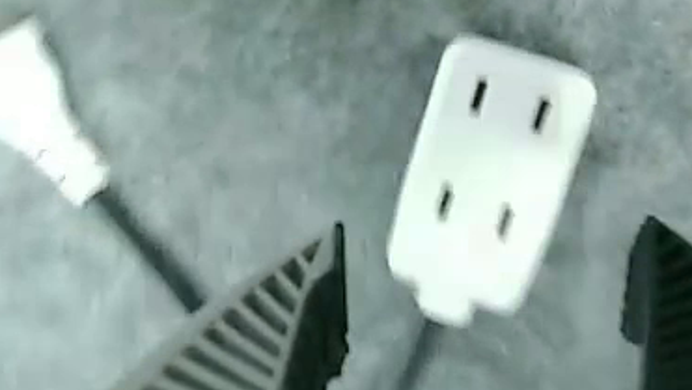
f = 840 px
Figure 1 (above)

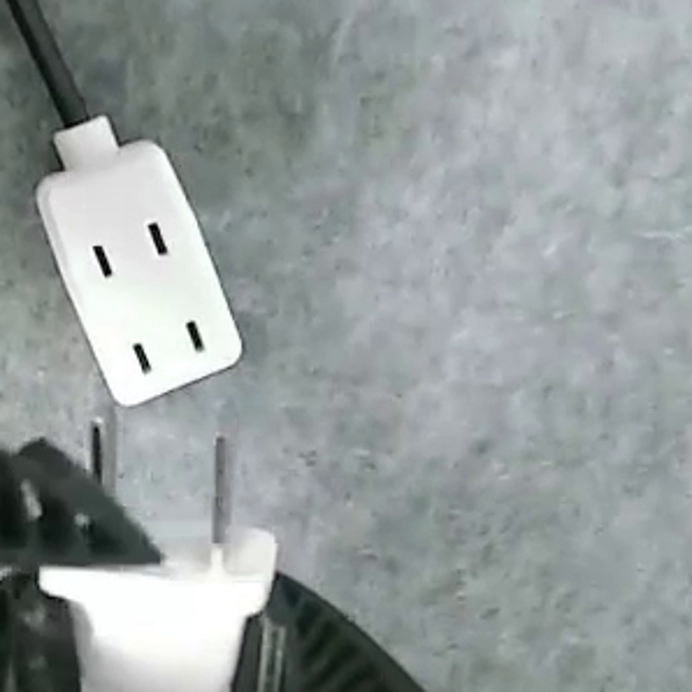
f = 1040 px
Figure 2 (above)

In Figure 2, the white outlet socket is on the left.
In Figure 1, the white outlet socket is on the right.
